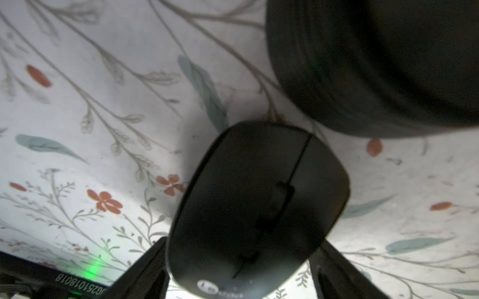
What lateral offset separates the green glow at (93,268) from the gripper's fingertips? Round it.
left 12 cm

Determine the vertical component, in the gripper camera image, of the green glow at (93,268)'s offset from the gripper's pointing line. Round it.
down 6 cm

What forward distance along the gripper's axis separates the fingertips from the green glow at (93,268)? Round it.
2 cm

